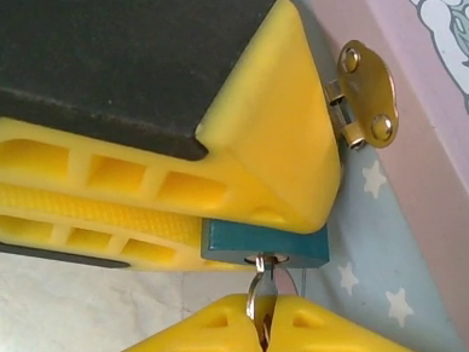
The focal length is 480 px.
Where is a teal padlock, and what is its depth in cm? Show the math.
Position in the image: (235, 243)
Opposite edges: (202, 241), (328, 247)
Apparent size = √((328 - 202)² + (247 - 241)²) = 126 px
True size ≈ 2.4 cm
Distance from the camera = focal length × true size / apparent size = 480 × 2.4 / 126 = 9.1 cm
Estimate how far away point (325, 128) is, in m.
0.09
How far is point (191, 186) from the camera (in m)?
0.07
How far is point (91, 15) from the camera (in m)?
0.06
